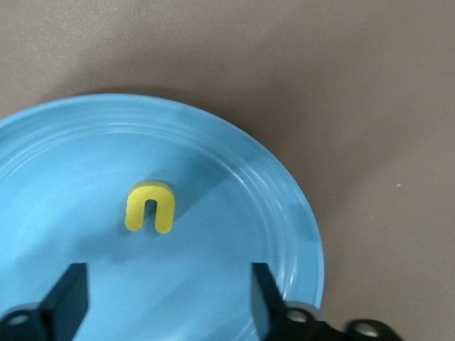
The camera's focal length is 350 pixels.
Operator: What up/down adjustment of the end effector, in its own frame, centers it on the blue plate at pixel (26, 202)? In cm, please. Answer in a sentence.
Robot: In the gripper's own frame, the vertical correction needed to align with the blue plate at pixel (26, 202) is 3.3 centimetres up.
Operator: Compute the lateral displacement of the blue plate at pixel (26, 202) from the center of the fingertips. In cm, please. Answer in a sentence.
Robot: Laterally, the blue plate at pixel (26, 202) lies away from the gripper tips by 7.0 centimetres to the left.
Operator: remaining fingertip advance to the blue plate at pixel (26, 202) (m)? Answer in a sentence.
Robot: Moving straight along its axis, the tool tip reaches the level of the blue plate at pixel (26, 202) after 0.009 metres.
